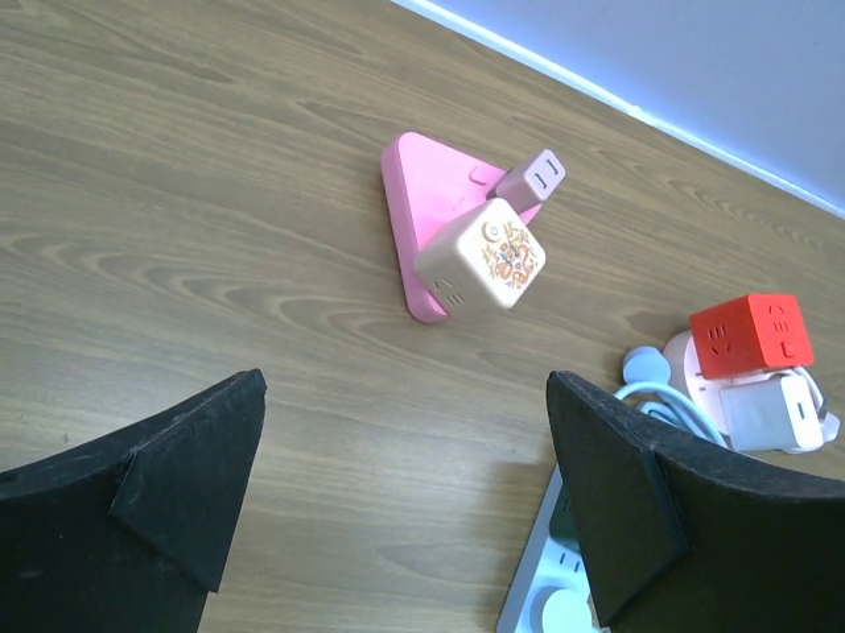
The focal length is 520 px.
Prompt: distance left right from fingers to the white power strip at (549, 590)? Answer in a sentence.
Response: The TCP must translate sideways to align with the white power strip at (549, 590), by 8.6 cm to the right.

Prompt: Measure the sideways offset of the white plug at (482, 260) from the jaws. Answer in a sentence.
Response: The sideways correction needed to align the end effector with the white plug at (482, 260) is 4.0 cm to the right.

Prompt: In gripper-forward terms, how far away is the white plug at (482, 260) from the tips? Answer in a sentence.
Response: Ignoring sideways offset, the white plug at (482, 260) is ahead of the fingertips along the gripper's axis by 14.4 cm.

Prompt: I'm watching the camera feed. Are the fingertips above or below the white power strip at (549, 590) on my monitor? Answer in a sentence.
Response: In the photo, the fingertips are above the white power strip at (549, 590).

